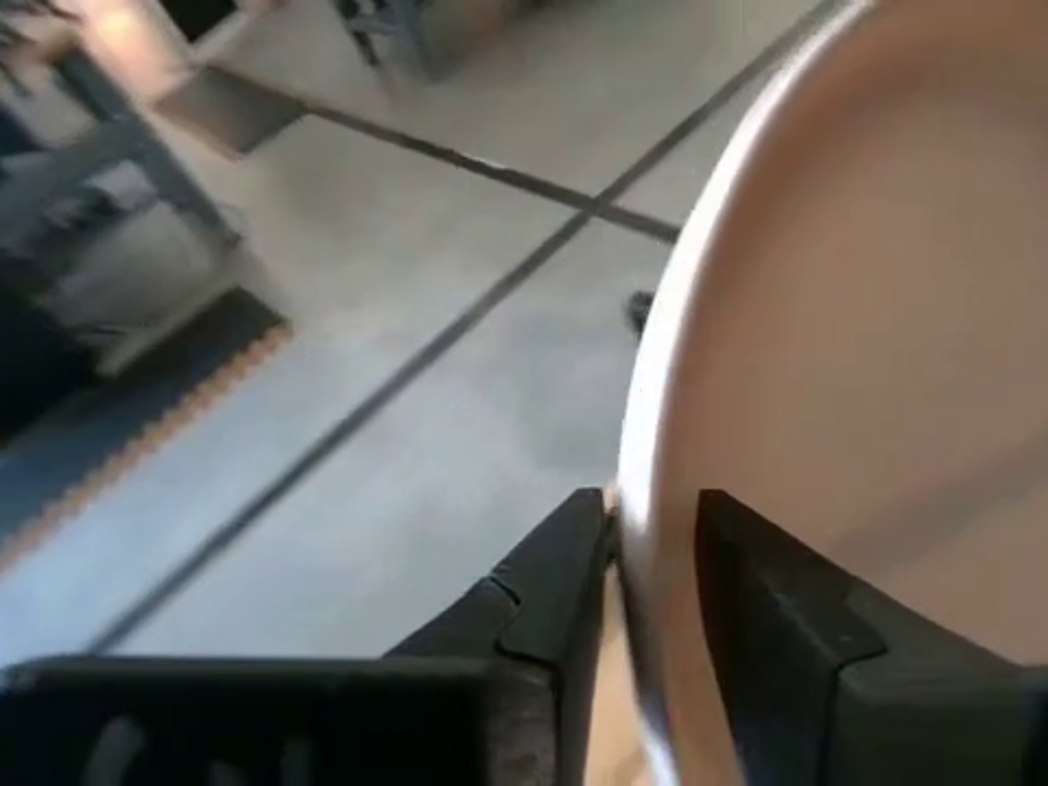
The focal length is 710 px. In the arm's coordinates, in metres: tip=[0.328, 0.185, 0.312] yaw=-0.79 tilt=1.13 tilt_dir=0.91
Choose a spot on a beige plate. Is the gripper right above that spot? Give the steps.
Beige plate: at (961, 341)
Going straight down, the gripper lands at: (659, 522)
Offset right in the image ≈ 0.061 m
Offset up in the image ≈ 0.046 m
Image right, in the arm's axes = (cos(yaw), sin(yaw)) = (cos(-0.79), sin(-0.79)) = (0.704, -0.710)
Image up, in the arm's axes = (-sin(yaw), cos(yaw)) = (0.710, 0.704)
Move = offset right * image right + offset up * image up = 0.061 * (0.704, -0.710) + 0.046 * (0.710, 0.704) = (0.076, -0.011) m
Goal = tip + move = (0.328, 0.185) + (0.076, -0.011) = (0.404, 0.174) m
Distance to move = sqrt(0.076^2 + (-0.011)^2) = 0.077 m
Lined up (within 0.02 m)? 0.077 >= 0.02, so no
